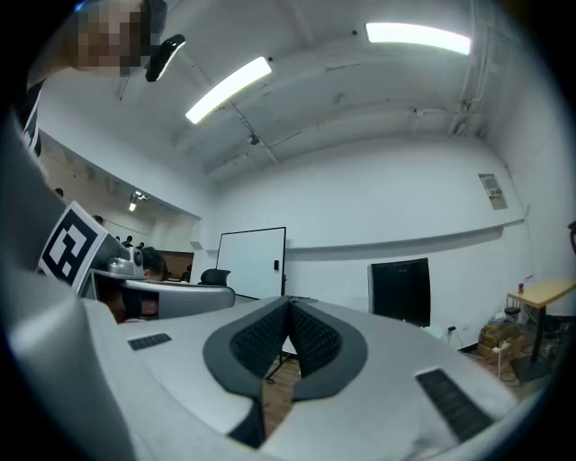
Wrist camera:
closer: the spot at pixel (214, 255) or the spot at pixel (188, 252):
spot at pixel (214, 255)
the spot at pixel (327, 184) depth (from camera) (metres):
1.75
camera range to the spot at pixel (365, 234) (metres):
1.35
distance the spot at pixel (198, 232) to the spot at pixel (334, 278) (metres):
2.64
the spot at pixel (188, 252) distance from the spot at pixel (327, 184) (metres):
3.37
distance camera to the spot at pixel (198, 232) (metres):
2.49
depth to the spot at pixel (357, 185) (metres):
1.55
